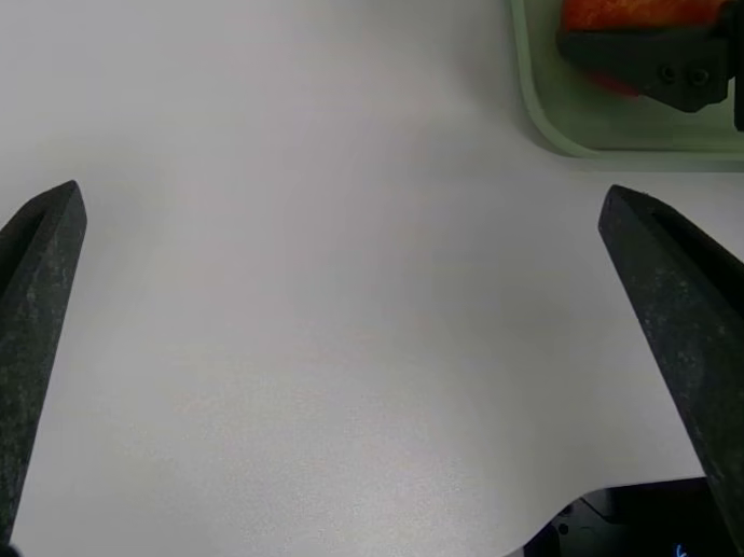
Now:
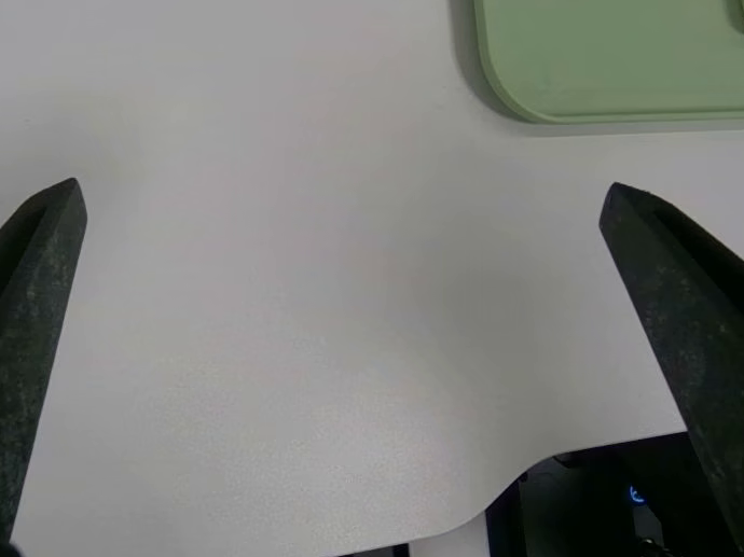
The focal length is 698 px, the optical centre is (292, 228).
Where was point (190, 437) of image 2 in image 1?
[225, 448]
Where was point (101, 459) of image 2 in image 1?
[137, 464]
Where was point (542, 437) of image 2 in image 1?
[582, 472]
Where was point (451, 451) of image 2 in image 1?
[487, 480]
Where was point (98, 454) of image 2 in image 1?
[134, 458]
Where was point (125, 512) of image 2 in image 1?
[157, 519]
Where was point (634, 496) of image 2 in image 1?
out of view
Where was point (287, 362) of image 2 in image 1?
[323, 378]
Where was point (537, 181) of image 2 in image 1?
[575, 213]
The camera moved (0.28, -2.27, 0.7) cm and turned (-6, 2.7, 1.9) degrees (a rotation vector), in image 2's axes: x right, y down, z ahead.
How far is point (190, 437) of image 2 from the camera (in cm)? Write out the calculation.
Match in image 1: (225, 448)
Lens distortion: small
Corrected for the turn = (225, 448) rotated by (6, -2.7, -1.9) degrees = (200, 373)
Shift in y = 373 - 437 = -64 px
Pixels from centre = 373 - 228 = 145 px
Depth = (focal length * move down - pixels from centre * move ahead) / shift = (698 * (-2.27) - 145 * 0.7) / (-64) = (-1584.46 - 101.5) / (-64) = -1685.96 / (-64) = 26.3 cm
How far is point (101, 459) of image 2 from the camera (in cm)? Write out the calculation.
Match in image 1: (137, 464)
Lens distortion: small
Corrected for the turn = (137, 464) rotated by (6, -2.7, -1.9) degrees = (114, 393)
Shift in y = 393 - 459 = -66 px
Pixels from centre = 393 - 228 = 165 px
Depth = (focal length * move down - pixels from centre * move ahead) / shift = (698 * (-2.27) - 165 * 0.7) / (-66) = (-1584.46 - 115.5) / (-66) = -1699.96 / (-66) = 25.8 cm
